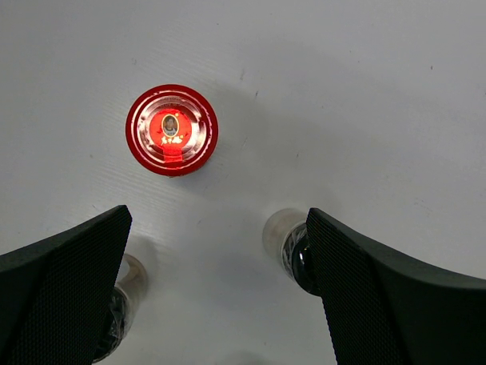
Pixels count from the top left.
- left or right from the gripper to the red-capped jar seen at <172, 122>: left
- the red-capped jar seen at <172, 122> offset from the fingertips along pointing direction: 3.5 inches
